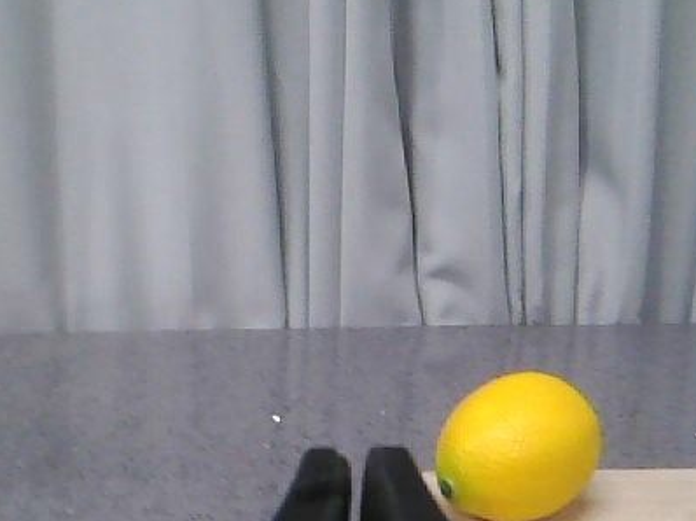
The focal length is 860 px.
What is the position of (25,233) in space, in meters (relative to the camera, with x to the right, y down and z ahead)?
(-0.270, -0.023, 0.728)

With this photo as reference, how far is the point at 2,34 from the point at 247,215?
0.238 meters

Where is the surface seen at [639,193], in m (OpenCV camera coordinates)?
(0.260, -0.060, 0.769)

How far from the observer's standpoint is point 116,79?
2.396 ft

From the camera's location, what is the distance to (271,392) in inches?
24.31

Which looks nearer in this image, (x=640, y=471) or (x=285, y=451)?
(x=640, y=471)

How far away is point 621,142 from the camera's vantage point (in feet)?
2.503

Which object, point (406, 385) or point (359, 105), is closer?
point (406, 385)

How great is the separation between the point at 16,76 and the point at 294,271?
278 millimetres

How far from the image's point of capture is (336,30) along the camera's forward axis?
69.8 centimetres

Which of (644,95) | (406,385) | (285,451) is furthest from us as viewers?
(644,95)

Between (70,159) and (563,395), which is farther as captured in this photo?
(70,159)

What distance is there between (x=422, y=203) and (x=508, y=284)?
10.8cm

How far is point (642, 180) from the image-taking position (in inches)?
30.20

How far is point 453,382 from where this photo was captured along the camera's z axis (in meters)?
0.646

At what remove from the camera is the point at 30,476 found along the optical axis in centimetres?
49.2

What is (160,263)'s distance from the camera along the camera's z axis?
75.0cm

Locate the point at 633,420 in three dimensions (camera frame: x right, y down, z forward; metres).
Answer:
(0.193, 0.108, 0.582)

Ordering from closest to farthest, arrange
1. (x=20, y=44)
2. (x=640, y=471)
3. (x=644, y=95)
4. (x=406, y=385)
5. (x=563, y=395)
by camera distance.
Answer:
(x=563, y=395) → (x=640, y=471) → (x=406, y=385) → (x=20, y=44) → (x=644, y=95)

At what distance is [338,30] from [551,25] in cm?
17.9

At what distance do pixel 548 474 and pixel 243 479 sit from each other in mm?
184

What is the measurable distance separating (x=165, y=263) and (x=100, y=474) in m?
0.282

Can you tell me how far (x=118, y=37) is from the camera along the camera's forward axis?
72.2 cm
